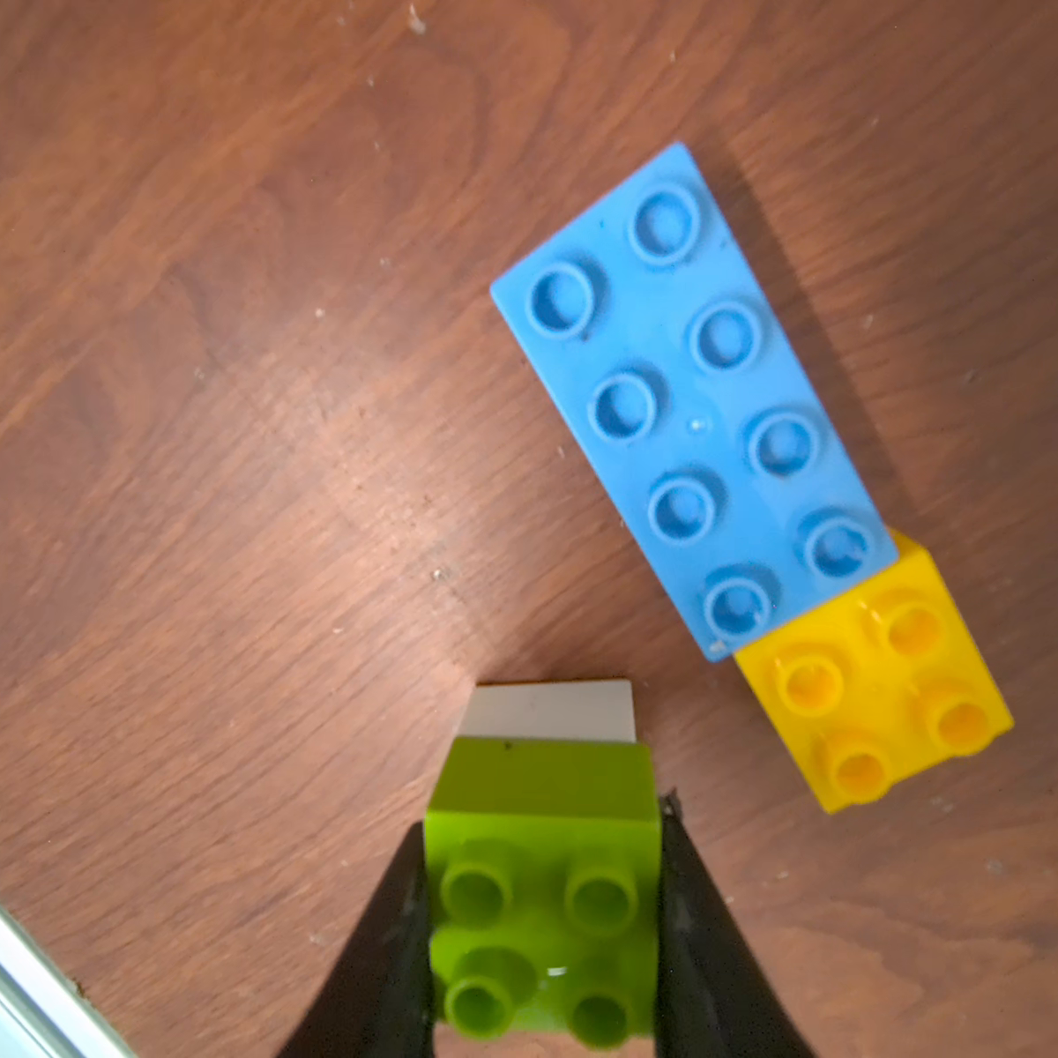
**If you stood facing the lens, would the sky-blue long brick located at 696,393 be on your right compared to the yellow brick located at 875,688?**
yes

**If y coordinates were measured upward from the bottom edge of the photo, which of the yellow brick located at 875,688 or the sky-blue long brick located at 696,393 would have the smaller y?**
the yellow brick

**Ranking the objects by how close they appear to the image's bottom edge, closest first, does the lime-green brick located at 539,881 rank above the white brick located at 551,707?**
yes

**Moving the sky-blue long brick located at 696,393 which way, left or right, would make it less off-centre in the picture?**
left

